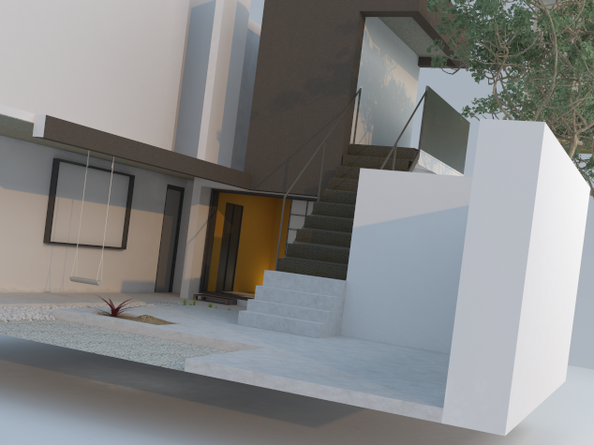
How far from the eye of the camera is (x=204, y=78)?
1595 centimetres

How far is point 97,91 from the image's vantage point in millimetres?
13291

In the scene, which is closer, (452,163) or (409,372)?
(409,372)

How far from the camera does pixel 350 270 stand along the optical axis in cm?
1097

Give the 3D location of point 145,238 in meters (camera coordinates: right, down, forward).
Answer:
(-2.71, 0.29, 14.86)

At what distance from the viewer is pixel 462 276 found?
6325 mm

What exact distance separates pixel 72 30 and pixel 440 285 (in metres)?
6.73

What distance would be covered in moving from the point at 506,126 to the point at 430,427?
14.1 feet

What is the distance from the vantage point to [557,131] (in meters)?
18.5

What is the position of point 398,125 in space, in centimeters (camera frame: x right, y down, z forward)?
(196, -187, 1599)

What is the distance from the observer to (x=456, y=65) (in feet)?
53.4

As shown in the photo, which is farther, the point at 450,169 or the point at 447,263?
the point at 450,169

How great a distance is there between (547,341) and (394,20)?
804 centimetres

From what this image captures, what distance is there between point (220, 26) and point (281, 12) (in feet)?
4.52

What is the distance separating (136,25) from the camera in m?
14.0

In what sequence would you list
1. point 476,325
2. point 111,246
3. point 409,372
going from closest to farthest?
1. point 476,325
2. point 409,372
3. point 111,246

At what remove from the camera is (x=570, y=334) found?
979cm

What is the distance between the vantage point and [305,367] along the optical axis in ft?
24.9

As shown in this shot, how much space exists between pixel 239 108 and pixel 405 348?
8649mm

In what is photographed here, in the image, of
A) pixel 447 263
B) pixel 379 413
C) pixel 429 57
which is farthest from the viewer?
pixel 429 57

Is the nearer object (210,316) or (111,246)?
(210,316)

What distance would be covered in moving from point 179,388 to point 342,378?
3.28m
